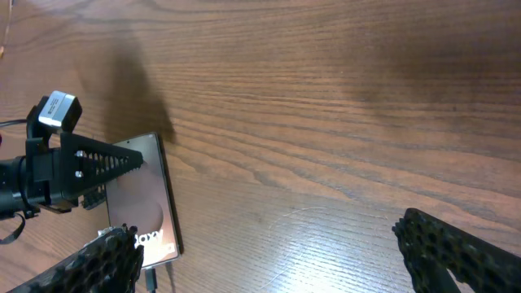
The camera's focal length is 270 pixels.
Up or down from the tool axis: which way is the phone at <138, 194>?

down

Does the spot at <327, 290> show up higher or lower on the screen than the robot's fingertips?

lower

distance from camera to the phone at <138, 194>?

0.340 metres

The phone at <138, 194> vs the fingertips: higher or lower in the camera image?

higher

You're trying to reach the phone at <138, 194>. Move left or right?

left

